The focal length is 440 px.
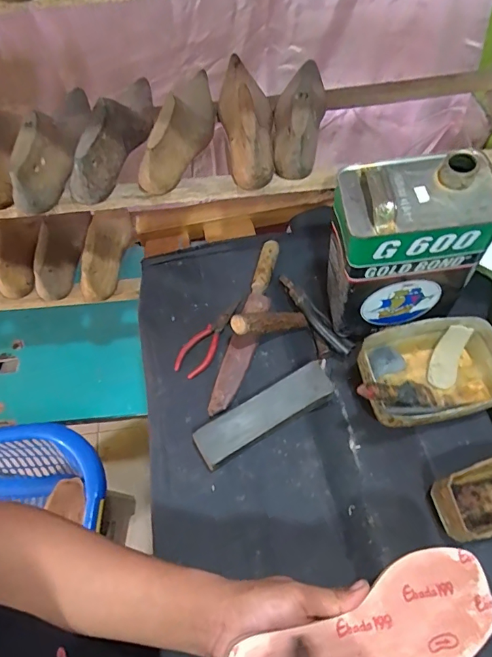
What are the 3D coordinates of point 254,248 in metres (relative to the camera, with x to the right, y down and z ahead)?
(0.014, -0.135, 0.738)

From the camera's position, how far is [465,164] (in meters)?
0.476

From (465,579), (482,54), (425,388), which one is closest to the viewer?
(465,579)

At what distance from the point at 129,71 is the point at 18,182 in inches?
20.69

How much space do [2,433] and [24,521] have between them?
22.87 inches

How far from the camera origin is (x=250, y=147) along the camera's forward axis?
52.2cm

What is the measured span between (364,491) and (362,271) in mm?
297

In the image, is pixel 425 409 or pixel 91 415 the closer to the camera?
pixel 425 409

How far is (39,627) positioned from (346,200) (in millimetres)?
476

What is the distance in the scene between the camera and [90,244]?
71.3 centimetres

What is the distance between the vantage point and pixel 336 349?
26.09 inches

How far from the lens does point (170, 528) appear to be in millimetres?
545

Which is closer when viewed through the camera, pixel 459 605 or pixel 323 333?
pixel 459 605

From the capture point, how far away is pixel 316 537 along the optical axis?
0.521m

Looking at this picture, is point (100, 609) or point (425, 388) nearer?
point (100, 609)

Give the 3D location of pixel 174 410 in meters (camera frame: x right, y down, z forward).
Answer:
(-0.103, 0.117, 0.624)

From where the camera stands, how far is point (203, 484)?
0.562 metres

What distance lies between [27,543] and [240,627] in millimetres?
187

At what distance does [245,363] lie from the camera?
63.2cm

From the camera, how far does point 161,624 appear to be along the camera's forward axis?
35.7 cm

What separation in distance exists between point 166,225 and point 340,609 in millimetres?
635

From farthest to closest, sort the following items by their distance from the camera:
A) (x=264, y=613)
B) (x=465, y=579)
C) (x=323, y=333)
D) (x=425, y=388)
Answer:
1. (x=323, y=333)
2. (x=425, y=388)
3. (x=465, y=579)
4. (x=264, y=613)

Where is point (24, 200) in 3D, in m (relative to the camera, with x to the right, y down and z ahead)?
(-0.274, -0.158, 0.538)
